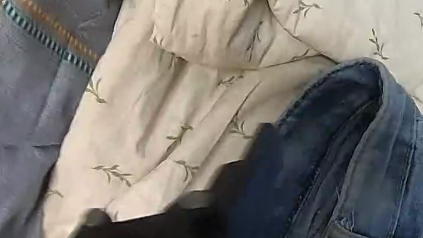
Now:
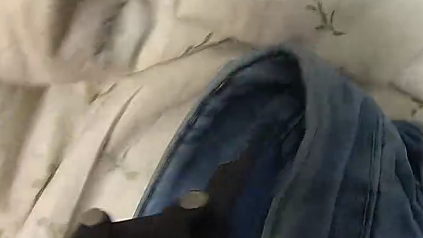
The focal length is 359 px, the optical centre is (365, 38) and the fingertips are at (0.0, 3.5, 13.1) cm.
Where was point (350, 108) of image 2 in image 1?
[401, 99]
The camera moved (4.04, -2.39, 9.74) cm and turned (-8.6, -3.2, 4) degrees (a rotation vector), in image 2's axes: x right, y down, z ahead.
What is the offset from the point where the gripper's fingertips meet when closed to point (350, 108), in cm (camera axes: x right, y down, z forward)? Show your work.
Match in image 1: (401, 99)
Lens distortion: small
Without the rotation = (401, 99) rotated by (8.6, 3.2, -4) degrees = (423, 41)
Parallax in x = 423 - 350 = 73 px
Pixels from centre = 423 - 365 = 58 px
Depth = (focal length × move right - pixels from centre × move ahead) / parallax = (359 × 4.04 - 58 × 9.74) / 73 = (1450.36 - 564.92) / 73 = 885.44 / 73 = 12.1 cm
Right of the camera = (x - centre x) × depth / focal length = (350 - 365) × 12.1 / 359 = -0.5 cm
Down from the camera = (y - centre y) × depth / focal length = (108 - 38) × 12.1 / 359 = 2.4 cm
From the fingertips = (right, down, depth) - fingertips = (-0.5, 2.4, 12.1) - (0.0, 3.5, 13.1) = (-0.5, -1.1, -1.0) cm
If I closed now, would that point be between the fingertips? maybe
